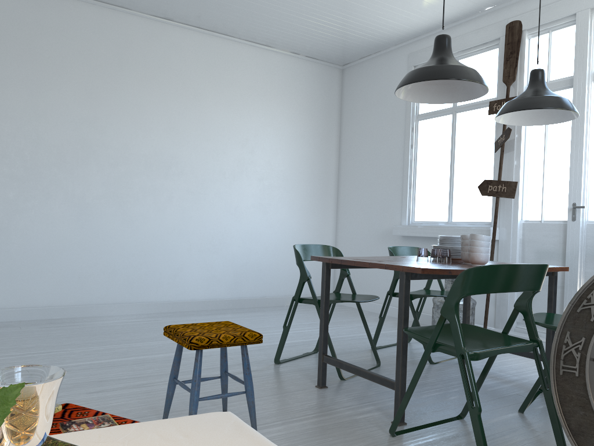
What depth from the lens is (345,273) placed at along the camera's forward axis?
4517 millimetres

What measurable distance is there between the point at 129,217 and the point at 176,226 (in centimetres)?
61

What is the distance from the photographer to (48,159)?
227 inches

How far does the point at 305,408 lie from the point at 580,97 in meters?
3.93

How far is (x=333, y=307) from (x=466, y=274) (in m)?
2.28

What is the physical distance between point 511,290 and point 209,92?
5.28 m

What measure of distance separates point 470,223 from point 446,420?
131 inches

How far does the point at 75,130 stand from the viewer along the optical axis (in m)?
5.90

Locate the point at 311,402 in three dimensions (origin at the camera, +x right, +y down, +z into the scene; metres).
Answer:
(0.09, 1.10, 3.32)

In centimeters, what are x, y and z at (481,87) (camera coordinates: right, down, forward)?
(133, -104, 370)

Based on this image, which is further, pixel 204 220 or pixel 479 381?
pixel 204 220

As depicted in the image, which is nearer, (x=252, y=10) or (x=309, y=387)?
(x=309, y=387)

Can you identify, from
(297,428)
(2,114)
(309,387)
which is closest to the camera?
(297,428)

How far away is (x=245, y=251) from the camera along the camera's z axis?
7150 mm

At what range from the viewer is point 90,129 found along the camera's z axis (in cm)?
599

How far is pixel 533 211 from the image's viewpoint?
5.34m

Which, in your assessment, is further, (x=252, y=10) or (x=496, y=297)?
(x=252, y=10)

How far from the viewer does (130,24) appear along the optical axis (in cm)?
621

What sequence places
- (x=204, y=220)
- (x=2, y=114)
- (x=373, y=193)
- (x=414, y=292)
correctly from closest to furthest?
(x=414, y=292), (x=2, y=114), (x=204, y=220), (x=373, y=193)

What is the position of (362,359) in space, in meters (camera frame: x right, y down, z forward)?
(0.58, 1.11, 4.50)

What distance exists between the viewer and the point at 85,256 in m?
6.00

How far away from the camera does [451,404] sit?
11.2ft

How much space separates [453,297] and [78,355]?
320 centimetres
